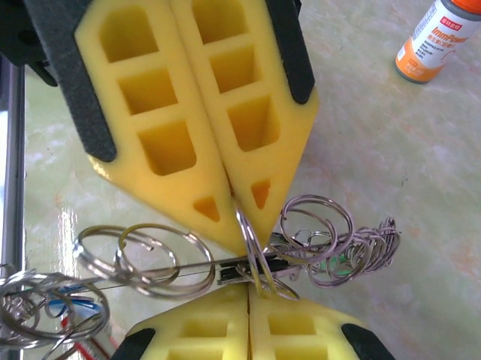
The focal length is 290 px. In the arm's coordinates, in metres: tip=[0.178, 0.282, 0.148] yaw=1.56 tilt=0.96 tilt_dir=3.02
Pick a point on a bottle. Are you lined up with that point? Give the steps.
Bottle: at (452, 20)
Where the gripper would land if lowered vertically: (221, 323)
Error right in the image ≈ 0.219 m
Error up in the image ≈ 0.263 m
Image right, in the arm's axes = (cos(yaw), sin(yaw)) = (cos(1.56), sin(1.56)) = (0.011, 1.000)
Image up, in the arm's axes = (-sin(yaw), cos(yaw)) = (-1.000, 0.011)
Move = error right × image right + error up × image up = 0.219 × (0.011, 1.000) + 0.263 × (-1.000, 0.011) = (-0.261, 0.222) m
Target = tip + move = (0.178, 0.282) + (-0.261, 0.222) = (-0.083, 0.504) m
Distance to move = √((-0.261)² + 0.222²) = 0.343 m
Lined up (within 0.02 m)? 0.343 ≥ 0.02, so no
